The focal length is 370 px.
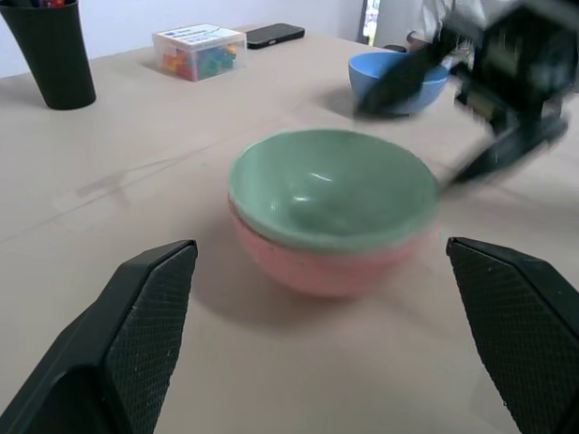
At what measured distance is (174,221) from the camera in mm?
312

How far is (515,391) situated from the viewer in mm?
74

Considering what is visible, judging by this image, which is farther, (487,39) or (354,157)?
(354,157)

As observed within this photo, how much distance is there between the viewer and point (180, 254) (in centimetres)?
8.9

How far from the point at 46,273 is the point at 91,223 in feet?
0.19

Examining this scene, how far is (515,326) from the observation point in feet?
0.24

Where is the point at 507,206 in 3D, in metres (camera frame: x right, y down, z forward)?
(0.198, -0.009, 0.337)

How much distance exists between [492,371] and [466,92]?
206 millimetres

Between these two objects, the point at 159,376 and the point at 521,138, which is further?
the point at 521,138

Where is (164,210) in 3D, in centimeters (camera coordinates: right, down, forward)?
(-10.9, -0.6, 32.5)

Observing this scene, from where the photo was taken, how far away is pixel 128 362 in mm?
62

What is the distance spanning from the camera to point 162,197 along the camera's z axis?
34.0cm

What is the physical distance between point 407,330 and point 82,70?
0.50 m

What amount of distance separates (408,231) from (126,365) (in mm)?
166

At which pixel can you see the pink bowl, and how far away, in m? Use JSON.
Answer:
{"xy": [323, 271], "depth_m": 0.201}

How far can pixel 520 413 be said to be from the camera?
0.238 ft

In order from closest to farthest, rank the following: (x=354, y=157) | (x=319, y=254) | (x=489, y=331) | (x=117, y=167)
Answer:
(x=489, y=331)
(x=319, y=254)
(x=354, y=157)
(x=117, y=167)

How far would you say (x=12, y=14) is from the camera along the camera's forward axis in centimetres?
41.8
